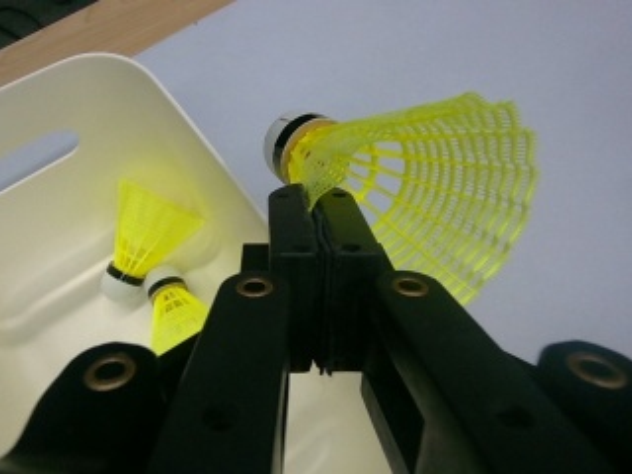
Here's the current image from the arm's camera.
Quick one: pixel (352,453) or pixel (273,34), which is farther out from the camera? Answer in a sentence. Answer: Comparing pixel (352,453) and pixel (273,34), the more distant object is pixel (273,34).
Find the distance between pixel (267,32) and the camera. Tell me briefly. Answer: Pixel (267,32) sits 40.0 centimetres from the camera.
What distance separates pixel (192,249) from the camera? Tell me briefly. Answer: Along the camera's viewing axis, pixel (192,249) is 31.3 centimetres out.
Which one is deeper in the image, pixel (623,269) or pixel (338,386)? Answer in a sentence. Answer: Out of pixel (338,386) and pixel (623,269), the one further from the camera is pixel (623,269).
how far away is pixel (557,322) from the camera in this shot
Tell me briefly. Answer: The picture puts pixel (557,322) at a depth of 33.6 centimetres.
